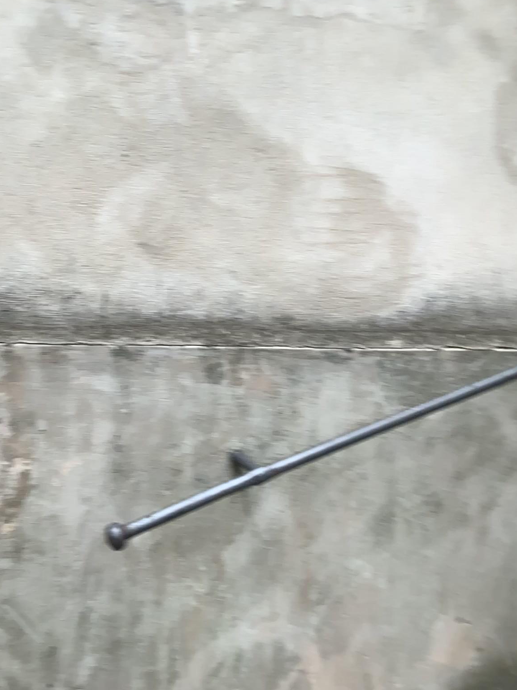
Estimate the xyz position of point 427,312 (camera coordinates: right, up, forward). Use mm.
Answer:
(428, 84, 1815)

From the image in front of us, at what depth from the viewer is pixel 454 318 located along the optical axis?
1.84 meters

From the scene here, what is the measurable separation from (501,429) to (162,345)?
0.93 meters

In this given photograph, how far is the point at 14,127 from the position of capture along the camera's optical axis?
4.71 ft

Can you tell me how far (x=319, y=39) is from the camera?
169 cm

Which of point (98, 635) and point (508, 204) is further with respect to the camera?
point (508, 204)

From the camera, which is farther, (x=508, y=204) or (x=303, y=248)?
(x=508, y=204)

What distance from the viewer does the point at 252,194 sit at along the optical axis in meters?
1.65

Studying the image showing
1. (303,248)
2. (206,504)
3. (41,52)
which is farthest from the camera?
(303,248)

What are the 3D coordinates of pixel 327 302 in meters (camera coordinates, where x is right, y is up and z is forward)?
(0.16, 0.10, 1.72)

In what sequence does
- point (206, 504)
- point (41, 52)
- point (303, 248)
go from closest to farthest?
1. point (41, 52)
2. point (206, 504)
3. point (303, 248)

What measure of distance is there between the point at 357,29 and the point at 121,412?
1.08 meters

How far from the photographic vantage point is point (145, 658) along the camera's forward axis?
5.12 ft

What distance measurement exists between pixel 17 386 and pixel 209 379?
406 mm

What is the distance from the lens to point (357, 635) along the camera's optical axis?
176 cm

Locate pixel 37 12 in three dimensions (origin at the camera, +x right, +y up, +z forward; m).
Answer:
(-0.45, 0.68, 1.44)

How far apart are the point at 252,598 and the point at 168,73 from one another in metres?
1.20

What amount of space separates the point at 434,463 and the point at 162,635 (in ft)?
2.53

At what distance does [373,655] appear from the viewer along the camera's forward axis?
1778 mm

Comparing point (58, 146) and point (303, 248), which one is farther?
point (303, 248)

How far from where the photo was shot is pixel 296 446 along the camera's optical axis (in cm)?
167

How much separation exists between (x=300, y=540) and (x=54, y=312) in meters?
0.77

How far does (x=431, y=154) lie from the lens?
1828 mm
